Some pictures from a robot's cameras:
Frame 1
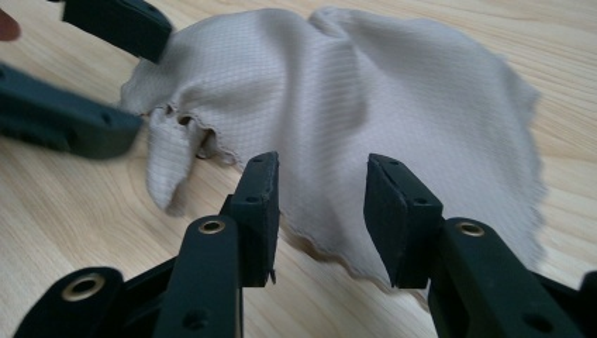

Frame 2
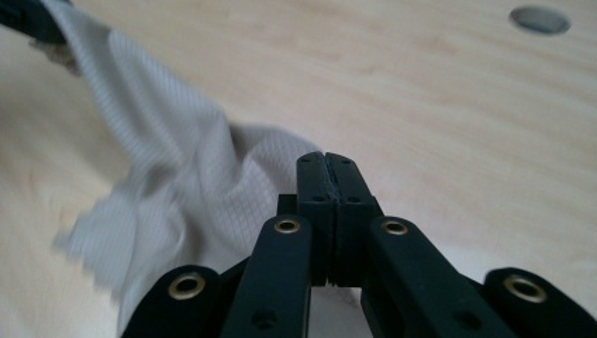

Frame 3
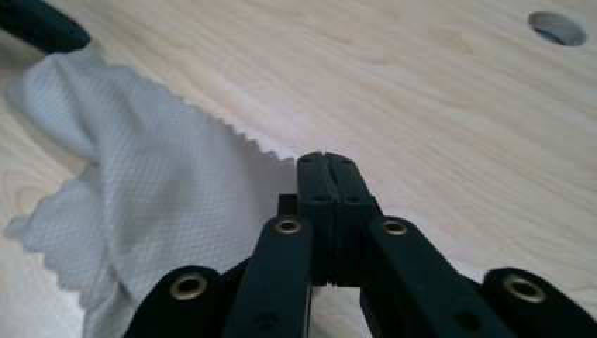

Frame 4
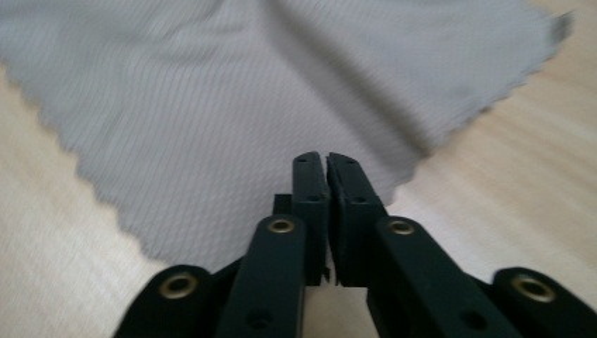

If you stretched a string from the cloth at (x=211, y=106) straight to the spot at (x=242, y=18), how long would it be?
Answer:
It comes to 5.3 cm.
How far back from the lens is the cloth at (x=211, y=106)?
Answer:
The depth is 12.9 cm.
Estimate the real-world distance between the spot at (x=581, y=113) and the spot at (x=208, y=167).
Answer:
Somewhere around 17.0 cm.
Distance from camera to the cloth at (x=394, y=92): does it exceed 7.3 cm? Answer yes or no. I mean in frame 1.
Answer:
Yes
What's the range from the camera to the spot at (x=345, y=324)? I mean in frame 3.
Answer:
The camera is 13.9 cm from the spot at (x=345, y=324).
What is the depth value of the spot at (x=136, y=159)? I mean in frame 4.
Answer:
The depth is 10.1 cm.
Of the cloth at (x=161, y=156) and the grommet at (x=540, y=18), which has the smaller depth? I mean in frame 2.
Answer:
The cloth is closer to the camera.
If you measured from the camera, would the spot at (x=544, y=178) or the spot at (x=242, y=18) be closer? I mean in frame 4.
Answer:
The spot at (x=544, y=178), I think.
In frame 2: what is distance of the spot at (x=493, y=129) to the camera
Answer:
That's 21.1 cm.
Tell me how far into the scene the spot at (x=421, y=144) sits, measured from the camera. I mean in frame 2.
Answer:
Approximately 20.6 cm.
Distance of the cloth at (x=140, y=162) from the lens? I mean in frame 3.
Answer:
Approximately 15.6 cm.
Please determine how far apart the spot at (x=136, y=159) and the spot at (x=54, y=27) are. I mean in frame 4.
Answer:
About 9.6 cm apart.
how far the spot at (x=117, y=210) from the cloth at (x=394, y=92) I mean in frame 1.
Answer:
I'd say 13.8 cm.
